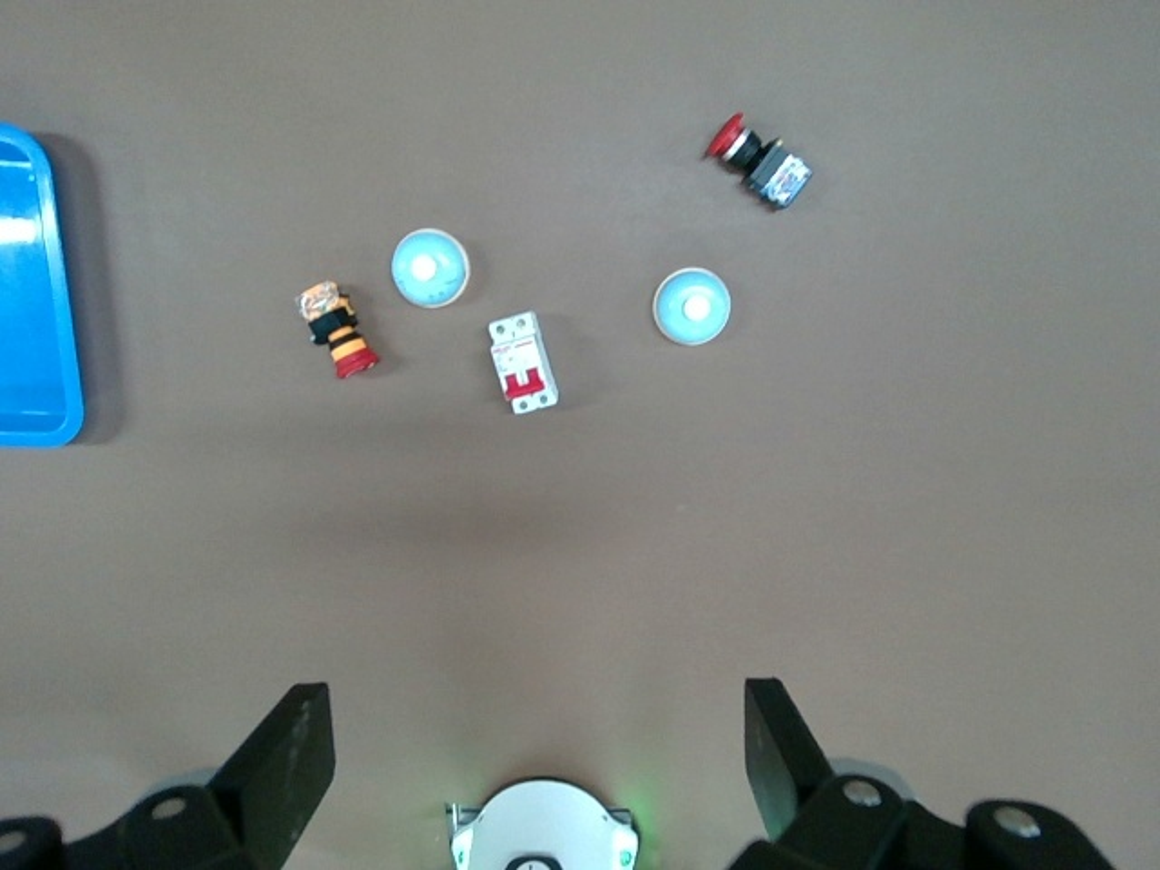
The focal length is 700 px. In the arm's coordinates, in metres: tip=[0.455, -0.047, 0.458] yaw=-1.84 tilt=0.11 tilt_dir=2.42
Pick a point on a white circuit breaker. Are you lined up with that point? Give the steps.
White circuit breaker: at (517, 345)
Where the gripper would land: (590, 394)
Error right in the picture ~ -0.055 m
Error up in the picture ~ 0.049 m
Picture right, in the arm's axes = (cos(yaw), sin(yaw)) = (cos(-1.84), sin(-1.84)) = (-0.266, -0.964)
Picture up, in the arm's axes = (-sin(yaw), cos(yaw)) = (0.964, -0.266)
Move = error right * picture right + error up * picture up = -0.055 * (-0.266, -0.964) + 0.049 * (0.964, -0.266) = (0.062, 0.040) m
Target = tip + move = (0.455, -0.047) + (0.062, 0.040) = (0.517, -0.007) m
Length of the move = sqrt(0.062**2 + 0.040**2) = 0.074 m
Lined up (within 0.02 m)? 0.074 >= 0.02, so no
